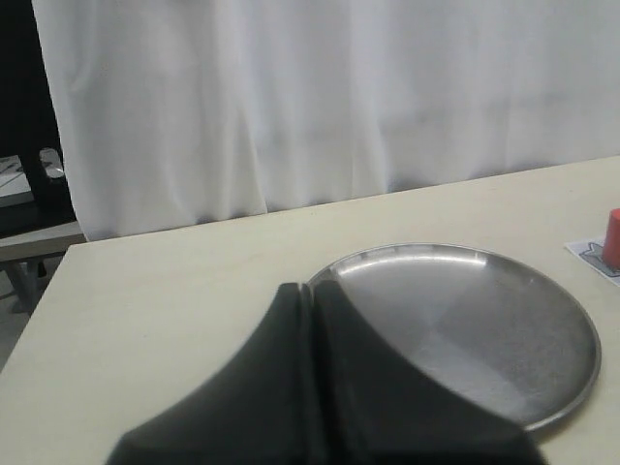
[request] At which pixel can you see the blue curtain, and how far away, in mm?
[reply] can't see any blue curtain
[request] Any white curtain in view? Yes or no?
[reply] yes
